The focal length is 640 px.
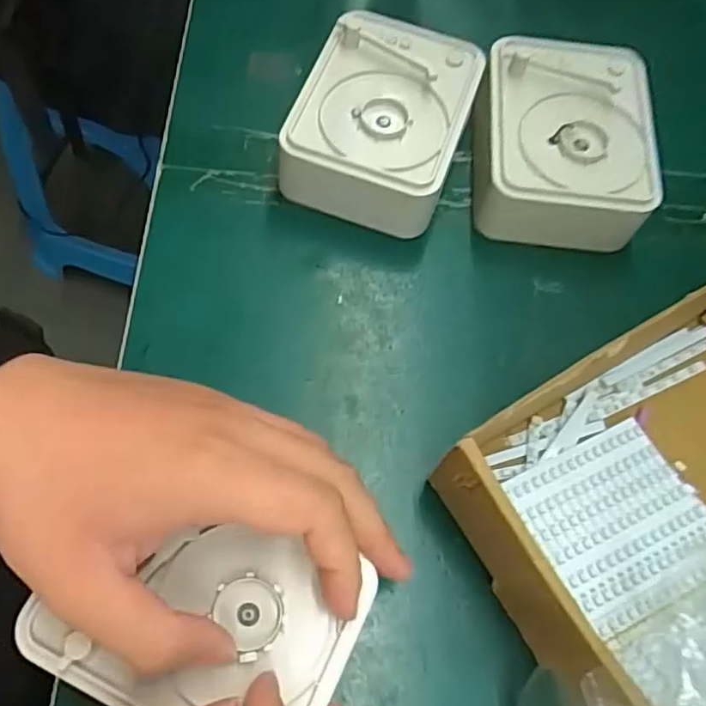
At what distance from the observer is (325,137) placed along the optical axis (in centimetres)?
36.7

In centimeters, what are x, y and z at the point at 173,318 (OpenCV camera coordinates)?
(-10.5, -2.0, 36.8)

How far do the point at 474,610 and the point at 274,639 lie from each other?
0.351 feet

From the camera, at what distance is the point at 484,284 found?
39.0 cm

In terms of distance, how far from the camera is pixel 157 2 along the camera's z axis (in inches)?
25.27

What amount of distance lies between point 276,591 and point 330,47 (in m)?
0.315

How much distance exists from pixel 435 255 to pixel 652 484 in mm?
174

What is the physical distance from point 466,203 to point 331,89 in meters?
0.108

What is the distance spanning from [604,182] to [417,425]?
0.175m

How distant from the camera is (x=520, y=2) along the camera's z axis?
50.7cm

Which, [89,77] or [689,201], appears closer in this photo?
[689,201]

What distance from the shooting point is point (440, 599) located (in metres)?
0.311

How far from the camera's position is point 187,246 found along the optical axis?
0.386 metres

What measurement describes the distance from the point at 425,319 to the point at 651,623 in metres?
0.191

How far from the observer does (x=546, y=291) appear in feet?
1.276

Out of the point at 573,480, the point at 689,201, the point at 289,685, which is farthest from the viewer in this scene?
the point at 689,201

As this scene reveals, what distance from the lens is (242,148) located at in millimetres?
410

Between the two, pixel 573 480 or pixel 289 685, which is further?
pixel 573 480

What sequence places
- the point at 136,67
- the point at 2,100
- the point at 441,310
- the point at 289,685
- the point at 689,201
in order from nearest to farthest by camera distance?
1. the point at 289,685
2. the point at 441,310
3. the point at 689,201
4. the point at 136,67
5. the point at 2,100

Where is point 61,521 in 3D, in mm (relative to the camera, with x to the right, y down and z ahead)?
(-101, 59, 216)

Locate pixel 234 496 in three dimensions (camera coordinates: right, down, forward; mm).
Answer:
(-41, 50, 219)

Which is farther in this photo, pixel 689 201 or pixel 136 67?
pixel 136 67

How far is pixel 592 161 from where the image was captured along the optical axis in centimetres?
38.0
